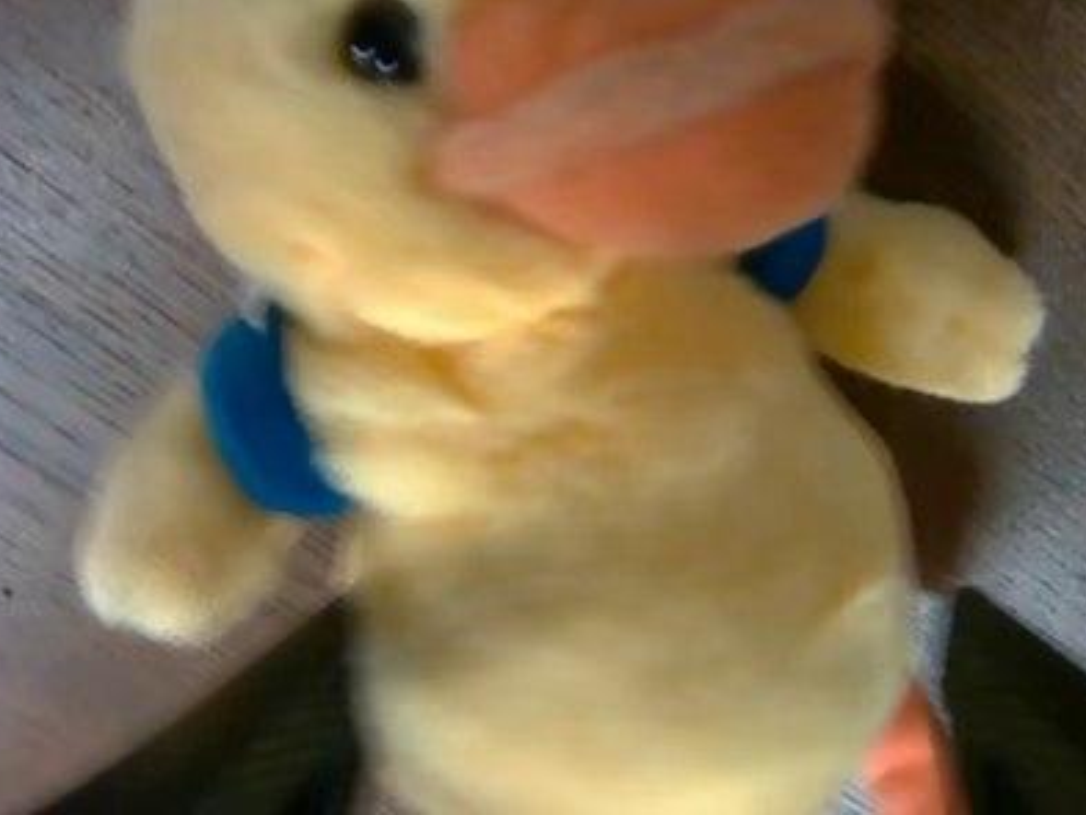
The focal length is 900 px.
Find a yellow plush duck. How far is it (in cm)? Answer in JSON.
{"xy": [501, 109], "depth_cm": 7.2}
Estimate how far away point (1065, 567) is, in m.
0.14
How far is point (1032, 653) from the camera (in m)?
0.08
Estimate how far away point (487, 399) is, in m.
0.08
